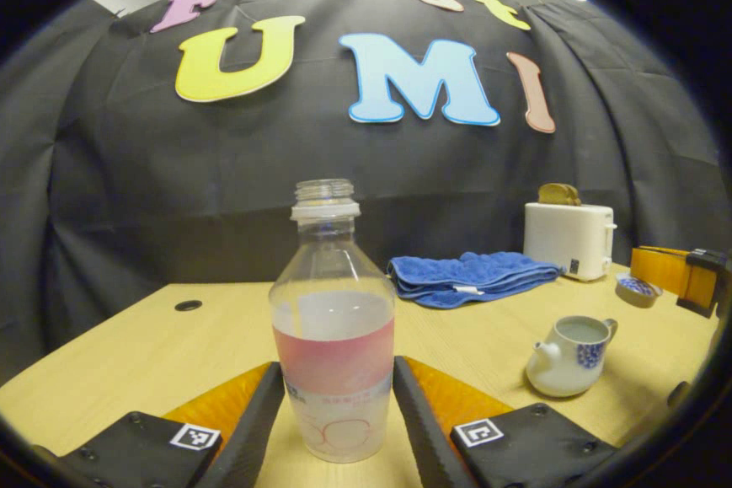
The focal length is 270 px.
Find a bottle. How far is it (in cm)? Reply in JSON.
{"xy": [331, 292], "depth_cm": 10.3}
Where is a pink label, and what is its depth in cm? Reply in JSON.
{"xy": [331, 366], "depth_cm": 10.2}
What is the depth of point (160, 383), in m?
0.221
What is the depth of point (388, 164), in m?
0.533
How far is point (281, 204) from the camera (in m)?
0.551
